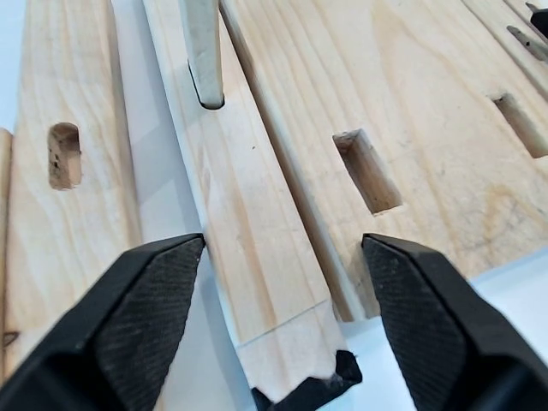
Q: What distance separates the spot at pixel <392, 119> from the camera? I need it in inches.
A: 4.6 in from the camera.
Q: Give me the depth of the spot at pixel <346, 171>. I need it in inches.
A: About 4.1 in from the camera.
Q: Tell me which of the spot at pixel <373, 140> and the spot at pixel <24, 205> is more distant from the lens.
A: That's the spot at pixel <373, 140>.
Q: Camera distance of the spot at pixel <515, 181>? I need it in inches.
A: It's about 4.4 in away.
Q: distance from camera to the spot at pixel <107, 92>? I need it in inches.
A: Roughly 4.3 in from the viewpoint.
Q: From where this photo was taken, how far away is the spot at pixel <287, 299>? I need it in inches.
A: Its depth is about 3.6 in.
